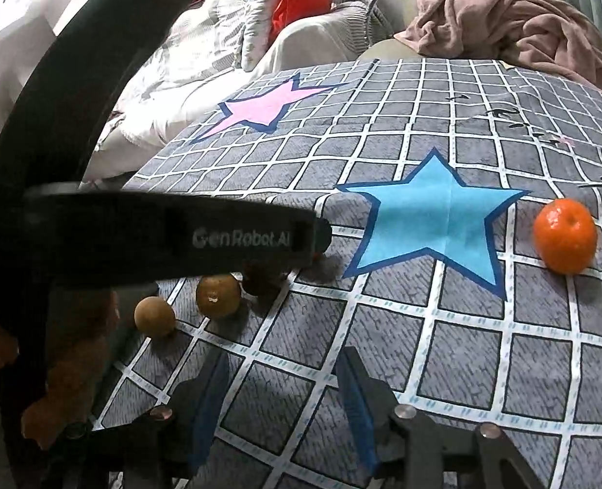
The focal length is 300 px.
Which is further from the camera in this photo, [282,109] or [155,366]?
[282,109]

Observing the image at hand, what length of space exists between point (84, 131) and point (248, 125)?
0.34m

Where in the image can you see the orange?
(564, 236)

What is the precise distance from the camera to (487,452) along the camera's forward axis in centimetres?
5.2

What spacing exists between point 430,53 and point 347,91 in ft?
1.52

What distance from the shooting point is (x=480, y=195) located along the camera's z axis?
0.516ft

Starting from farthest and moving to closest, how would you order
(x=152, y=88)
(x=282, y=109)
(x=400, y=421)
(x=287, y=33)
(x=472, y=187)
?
(x=152, y=88)
(x=287, y=33)
(x=282, y=109)
(x=472, y=187)
(x=400, y=421)

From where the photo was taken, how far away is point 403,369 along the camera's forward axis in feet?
0.38

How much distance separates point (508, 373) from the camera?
96mm

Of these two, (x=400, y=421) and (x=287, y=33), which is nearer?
(x=400, y=421)

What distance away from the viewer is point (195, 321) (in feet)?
0.55

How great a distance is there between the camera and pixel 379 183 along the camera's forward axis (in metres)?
0.20

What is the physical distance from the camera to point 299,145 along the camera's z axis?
0.27m

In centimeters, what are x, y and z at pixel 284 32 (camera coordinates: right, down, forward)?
(-3.7, -65.0, 74.0)

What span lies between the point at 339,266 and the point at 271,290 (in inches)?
1.59

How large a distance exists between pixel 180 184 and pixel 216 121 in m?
0.18

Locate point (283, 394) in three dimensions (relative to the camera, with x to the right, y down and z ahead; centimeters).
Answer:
(-0.7, 6.7, 12.3)

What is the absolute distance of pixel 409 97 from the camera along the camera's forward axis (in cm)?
29.8
